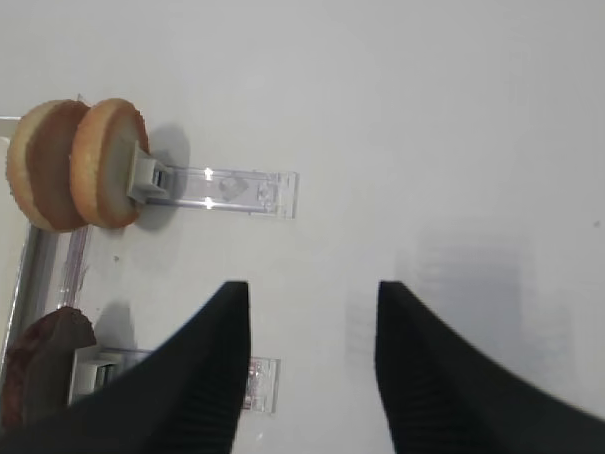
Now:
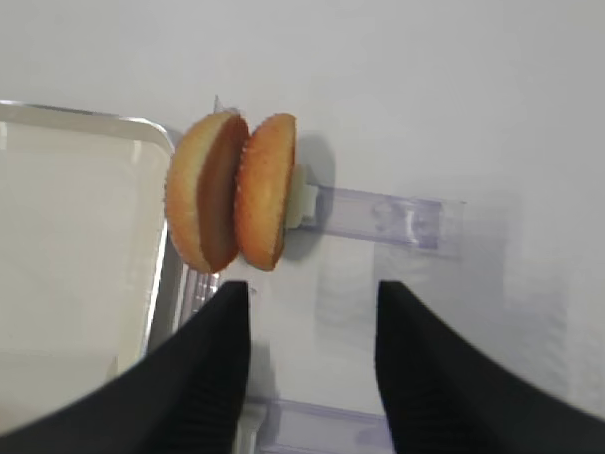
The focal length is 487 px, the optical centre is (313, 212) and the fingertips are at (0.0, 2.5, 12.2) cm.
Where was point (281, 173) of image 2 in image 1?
[97, 139]
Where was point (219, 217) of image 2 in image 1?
[55, 182]
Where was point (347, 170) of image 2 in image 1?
[201, 152]
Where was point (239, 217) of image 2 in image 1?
[70, 180]
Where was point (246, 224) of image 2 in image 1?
[72, 183]
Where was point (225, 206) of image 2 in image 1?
[62, 174]
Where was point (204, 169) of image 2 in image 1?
[33, 139]
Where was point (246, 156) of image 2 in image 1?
[76, 131]
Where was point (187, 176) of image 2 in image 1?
[18, 145]
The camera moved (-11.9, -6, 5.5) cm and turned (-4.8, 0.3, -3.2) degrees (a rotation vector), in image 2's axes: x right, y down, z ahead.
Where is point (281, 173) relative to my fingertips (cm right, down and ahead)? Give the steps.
Same point in image 1: (97, 139)
Lens distortion: small
Without the rotation = (97, 139) rotated by (4.8, -0.3, 3.2) degrees = (96, 84)
Disparity in x = 96 − 281 = -185 px
Pixels from centre = 96 − 313 = -217 px
Depth = (focal length × move right − pixels from centre × move ahead) / disparity = (487 × (-11.9) − (-217) × 5.5) / (-185) = (-5795.3 − (-1193.5)) / (-185) = -4601.8 / (-185) = 24.9 cm
Right of the camera = (x − centre x) × depth / focal length = (281 − 313) × 24.9 / 487 = -1.6 cm
Down from the camera = (y − centre y) × depth / focal length = (173 − 212) × 24.9 / 487 = -2.0 cm
Offset = (right, down, depth) − fingertips = (-1.6, -2.0, 24.9) − (0.0, 2.5, 12.2) = (-1.6, -4.5, 12.7) cm
Would the fingertips close on that exact spot? no
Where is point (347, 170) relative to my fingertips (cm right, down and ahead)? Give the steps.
Same point in image 1: (201, 152)
Lens distortion: small
Without the rotation = (201, 152) rotated by (4.8, -0.3, 3.2) degrees = (201, 104)
Disparity in x = 201 − 347 = -146 px
Pixels from centre = 201 − 313 = -112 px
Depth = (focal length × move right − pixels from centre × move ahead) / disparity = (487 × (-11.9) − (-112) × 5.5) / (-146) = (-5795.3 − (-616)) / (-146) = -5179.3 / (-146) = 35.5 cm
Right of the camera = (x − centre x) × depth / focal length = (347 − 313) × 35.5 / 487 = 2.5 cm
Down from the camera = (y − centre y) × depth / focal length = (170 − 212) × 35.5 / 487 = -3.1 cm
Offset = (right, down, depth) − fingertips = (2.5, -3.1, 35.5) − (0.0, 2.5, 12.2) = (2.5, -5.6, 23.3) cm
Would the fingertips close on that exact spot? no
